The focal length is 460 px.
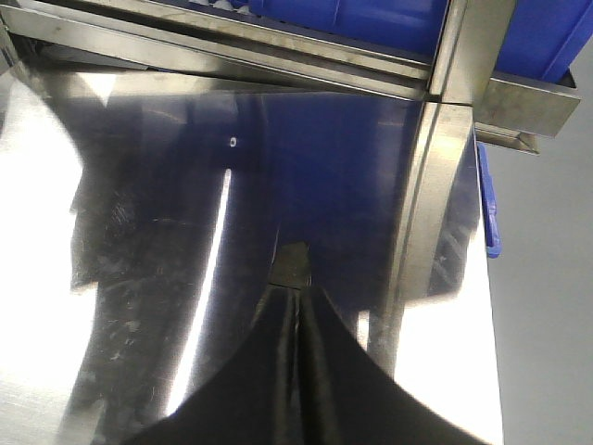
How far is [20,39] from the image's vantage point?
0.64 m

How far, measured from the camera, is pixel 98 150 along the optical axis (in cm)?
50.6

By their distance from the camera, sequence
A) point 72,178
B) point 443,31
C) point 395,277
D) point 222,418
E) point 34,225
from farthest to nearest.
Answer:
point 443,31, point 72,178, point 34,225, point 395,277, point 222,418

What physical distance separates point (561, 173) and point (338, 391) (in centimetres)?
168.6

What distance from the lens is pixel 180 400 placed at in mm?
326

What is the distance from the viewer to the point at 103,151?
505mm

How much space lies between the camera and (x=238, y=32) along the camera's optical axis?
60.8cm

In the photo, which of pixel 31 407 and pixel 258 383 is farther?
pixel 31 407

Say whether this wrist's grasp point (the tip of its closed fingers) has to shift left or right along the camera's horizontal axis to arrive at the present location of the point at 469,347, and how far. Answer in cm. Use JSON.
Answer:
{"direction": "right", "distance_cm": 13.3}

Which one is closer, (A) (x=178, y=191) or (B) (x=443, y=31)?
(A) (x=178, y=191)

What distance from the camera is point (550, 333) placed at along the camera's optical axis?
117.8 centimetres

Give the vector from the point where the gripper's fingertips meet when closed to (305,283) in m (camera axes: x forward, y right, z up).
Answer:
(0.262, 0.007, -0.033)

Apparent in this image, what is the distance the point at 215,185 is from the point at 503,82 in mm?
398

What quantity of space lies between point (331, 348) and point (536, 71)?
655mm

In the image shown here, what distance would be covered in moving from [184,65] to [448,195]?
0.38 m

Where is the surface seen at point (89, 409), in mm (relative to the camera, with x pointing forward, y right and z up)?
(319, -142, -139)

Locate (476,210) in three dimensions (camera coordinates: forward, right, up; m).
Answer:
(0.455, 0.177, -0.004)

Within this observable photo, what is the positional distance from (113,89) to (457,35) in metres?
0.42

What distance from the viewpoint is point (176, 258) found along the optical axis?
1.336 ft

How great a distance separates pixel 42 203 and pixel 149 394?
0.23m

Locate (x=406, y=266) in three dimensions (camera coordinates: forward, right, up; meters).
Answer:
(0.407, 0.097, -0.053)

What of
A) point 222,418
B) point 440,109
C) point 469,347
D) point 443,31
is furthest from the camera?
point 440,109

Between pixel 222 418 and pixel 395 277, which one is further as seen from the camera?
pixel 395 277

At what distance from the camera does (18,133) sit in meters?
0.52

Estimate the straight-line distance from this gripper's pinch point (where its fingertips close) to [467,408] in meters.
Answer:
0.26

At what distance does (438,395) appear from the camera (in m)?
0.33

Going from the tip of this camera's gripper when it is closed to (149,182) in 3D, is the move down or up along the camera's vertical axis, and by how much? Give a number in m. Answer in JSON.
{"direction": "up", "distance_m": 0.055}
